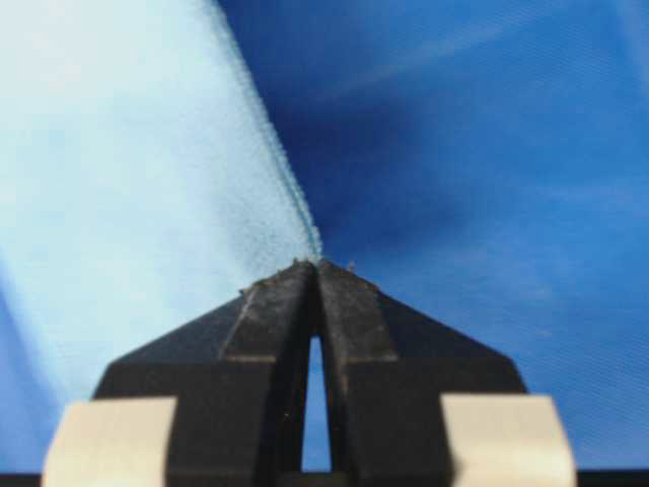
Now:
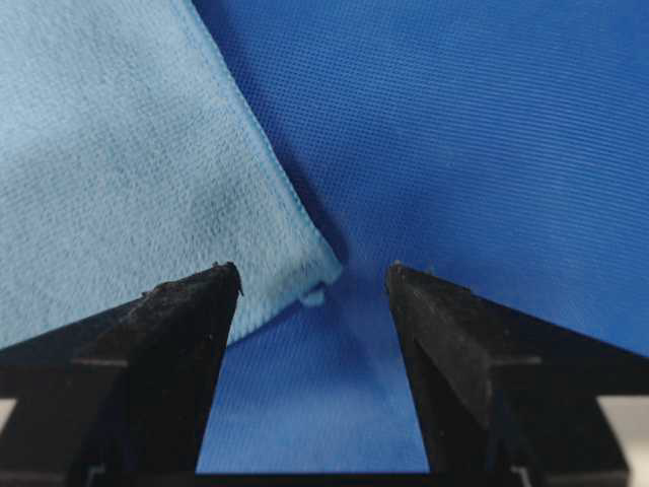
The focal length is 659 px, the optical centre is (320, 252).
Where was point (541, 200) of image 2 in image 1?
out of view
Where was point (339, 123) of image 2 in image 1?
out of view
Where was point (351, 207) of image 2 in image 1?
out of view
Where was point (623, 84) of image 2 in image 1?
out of view
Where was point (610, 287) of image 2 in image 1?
out of view
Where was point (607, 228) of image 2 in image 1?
out of view
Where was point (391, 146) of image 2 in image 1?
out of view
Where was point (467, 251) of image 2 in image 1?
out of view
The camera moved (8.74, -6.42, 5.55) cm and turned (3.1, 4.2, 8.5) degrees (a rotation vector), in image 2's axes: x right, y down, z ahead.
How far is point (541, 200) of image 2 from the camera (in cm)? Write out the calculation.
In image 1: out of view, so can't triangulate
Depth: about 19.2 cm
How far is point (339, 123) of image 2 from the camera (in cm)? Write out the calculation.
In image 1: out of view, so can't triangulate
Depth: about 19.3 cm
